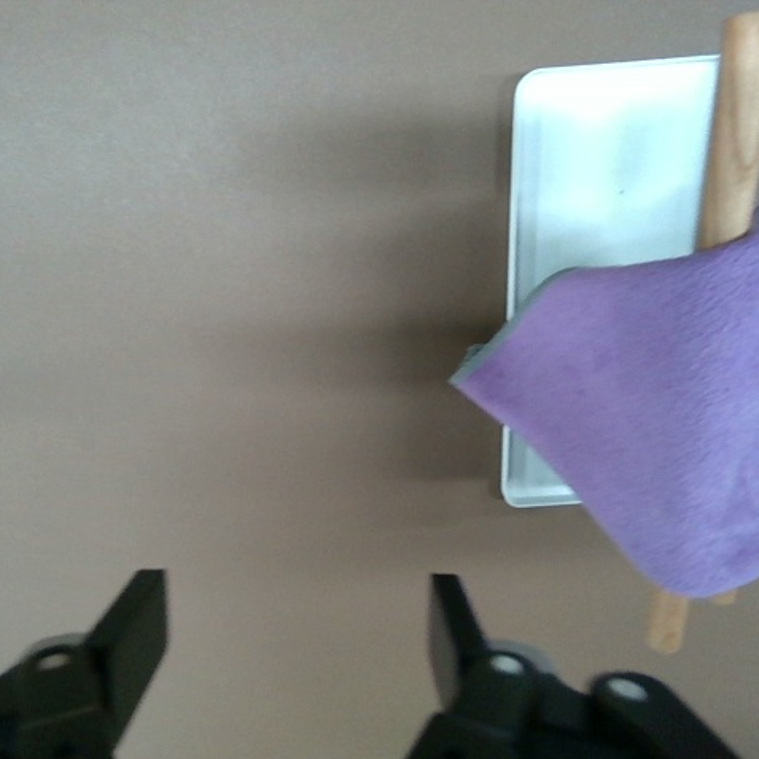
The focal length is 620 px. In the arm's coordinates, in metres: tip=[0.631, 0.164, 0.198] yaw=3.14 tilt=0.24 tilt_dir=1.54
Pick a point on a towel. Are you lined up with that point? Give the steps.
Towel: at (665, 430)
Where the gripper would land: (320, 383)
Offset right in the image ≈ 0.128 m
Offset up in the image ≈ 0.023 m (measured parallel to the ground, though from here the point appears below the landing spot)
Image right, in the arm's axes = (cos(yaw), sin(yaw)) = (cos(3.14), sin(3.14)) = (-1.000, 0.002)
Image up, in the arm's axes = (-sin(yaw), cos(yaw)) = (-0.002, -1.000)
Move = offset right * image right + offset up * image up = 0.128 * (-1.000, 0.002) + 0.023 * (-0.002, -1.000) = (-0.128, -0.023) m
Goal = tip + move = (0.631, 0.164) + (-0.128, -0.023) = (0.503, 0.141) m
Distance to move = sqrt((-0.128)^2 + (-0.023)^2) = 0.130 m
Lined up (within 0.02 m)? 0.130 >= 0.02, so no
